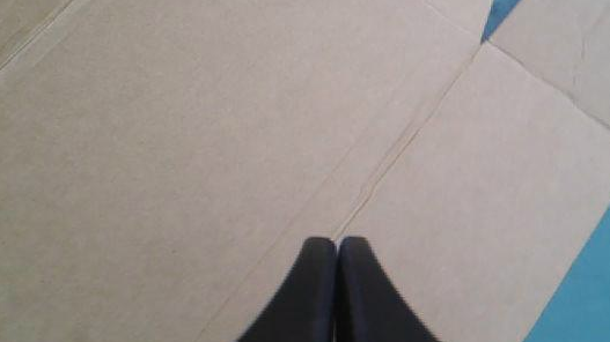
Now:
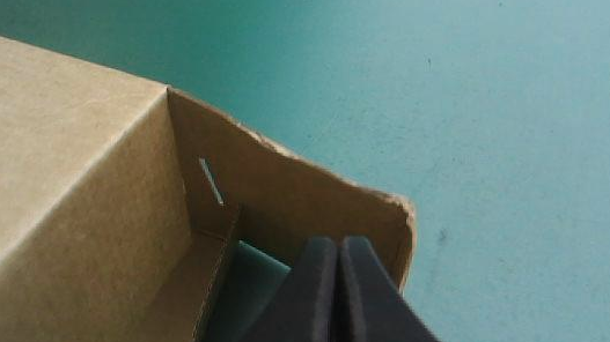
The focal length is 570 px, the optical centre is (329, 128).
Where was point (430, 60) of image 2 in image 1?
out of view
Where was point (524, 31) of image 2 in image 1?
out of view
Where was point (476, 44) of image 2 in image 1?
out of view
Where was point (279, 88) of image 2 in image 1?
out of view
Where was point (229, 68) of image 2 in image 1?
out of view
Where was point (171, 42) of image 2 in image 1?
out of view
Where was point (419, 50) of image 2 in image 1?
out of view
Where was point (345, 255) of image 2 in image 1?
on the gripper
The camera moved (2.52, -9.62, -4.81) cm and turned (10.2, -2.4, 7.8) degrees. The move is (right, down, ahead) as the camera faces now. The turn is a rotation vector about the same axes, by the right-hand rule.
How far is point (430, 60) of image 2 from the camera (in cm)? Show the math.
Match in image 1: out of view, so can't triangulate
Estimated depth ≈ 45.6 cm
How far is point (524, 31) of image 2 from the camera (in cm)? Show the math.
Match in image 1: out of view, so can't triangulate
Estimated depth ≈ 47.2 cm
